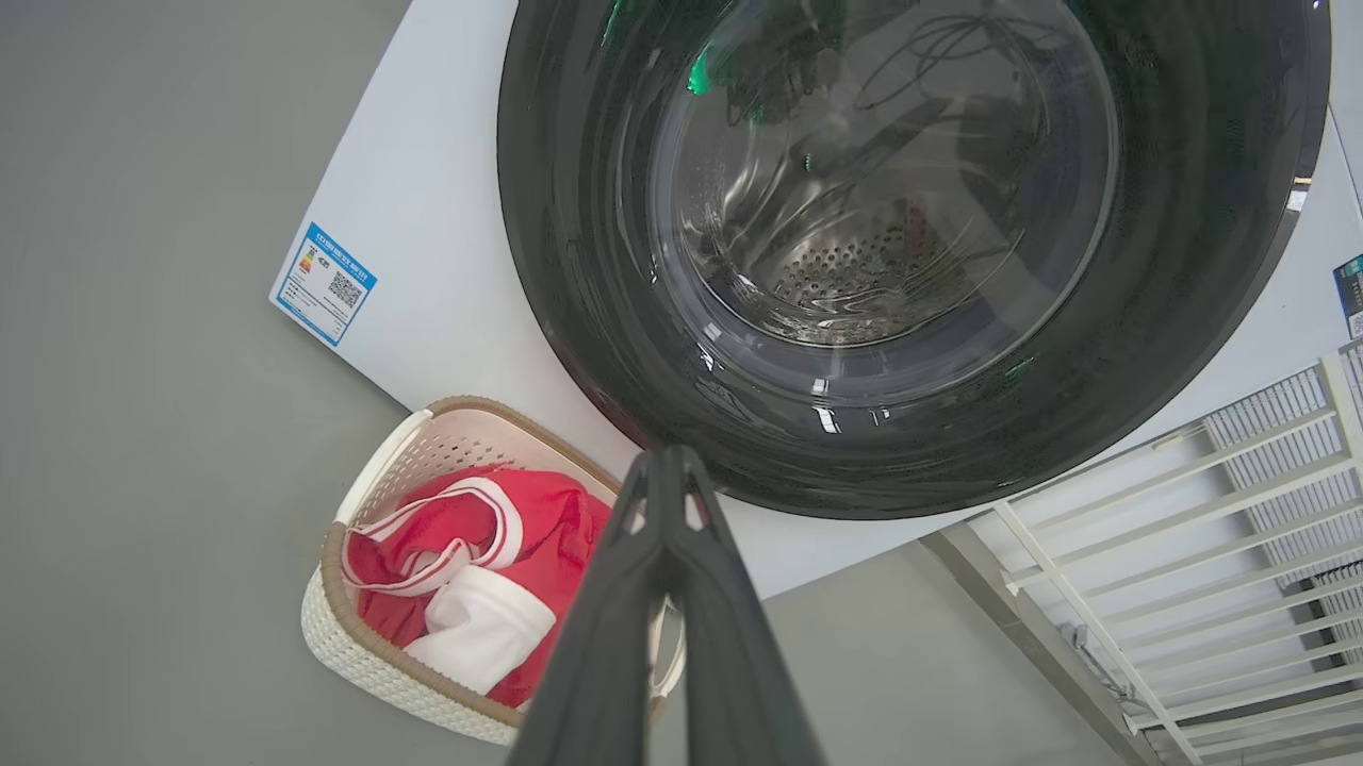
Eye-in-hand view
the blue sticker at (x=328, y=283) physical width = 0.063 m
